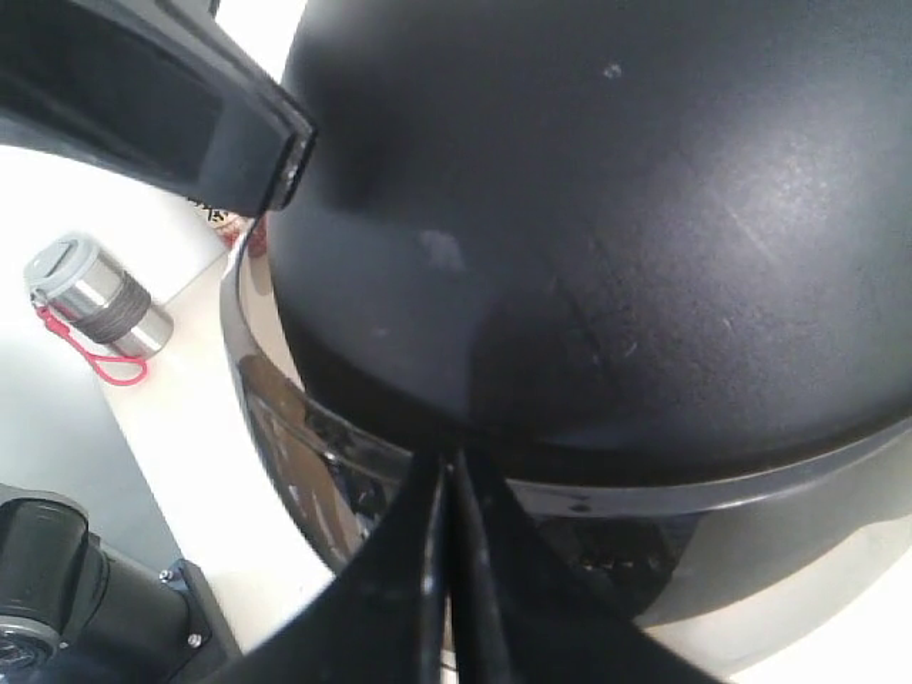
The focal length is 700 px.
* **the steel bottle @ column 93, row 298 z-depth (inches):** 30
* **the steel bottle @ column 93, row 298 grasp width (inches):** 3
